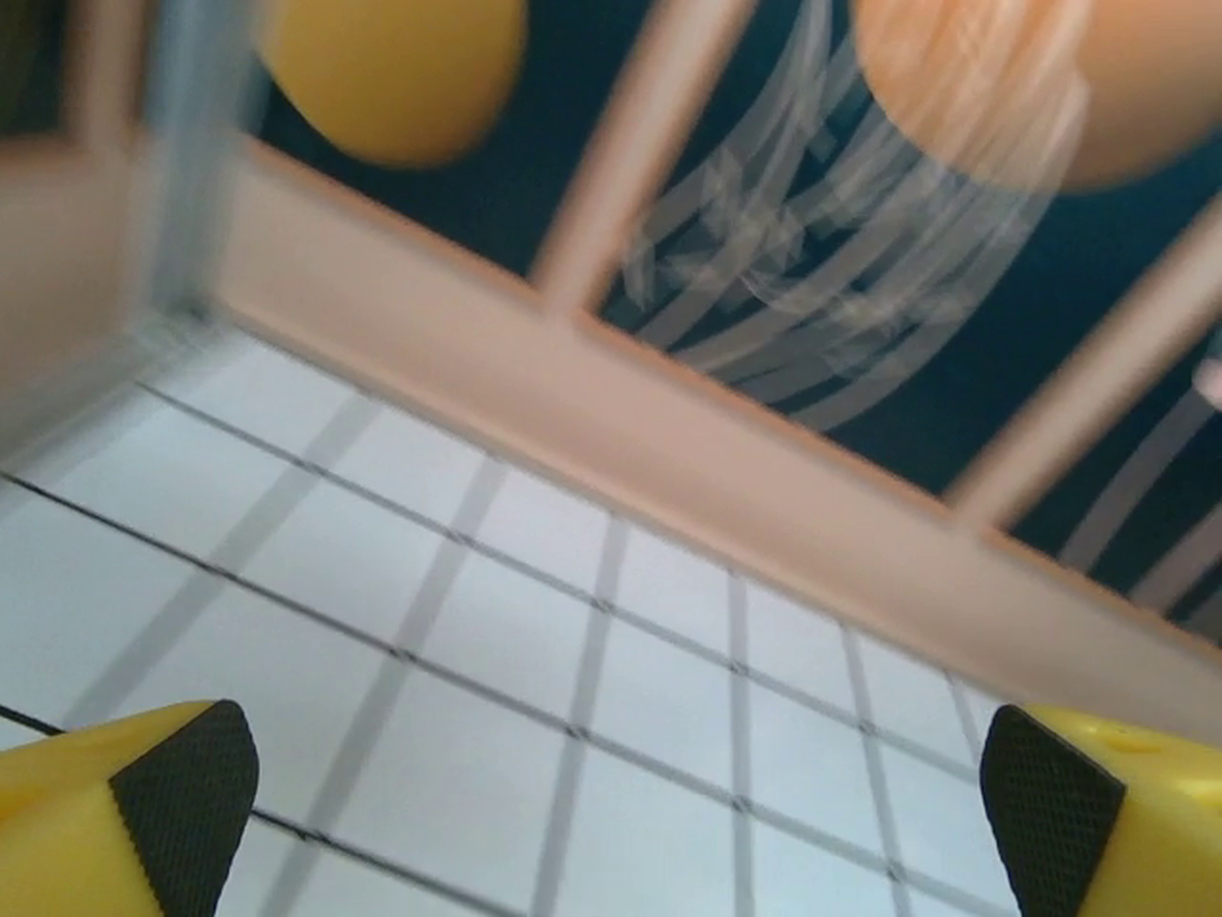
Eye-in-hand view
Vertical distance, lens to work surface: 31.2cm
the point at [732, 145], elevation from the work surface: 25.5cm
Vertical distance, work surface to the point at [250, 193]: 7.8cm
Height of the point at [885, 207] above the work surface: 26.8cm
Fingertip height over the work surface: 24.0cm
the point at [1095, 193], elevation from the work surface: 33.4cm
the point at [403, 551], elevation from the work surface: 0.0cm
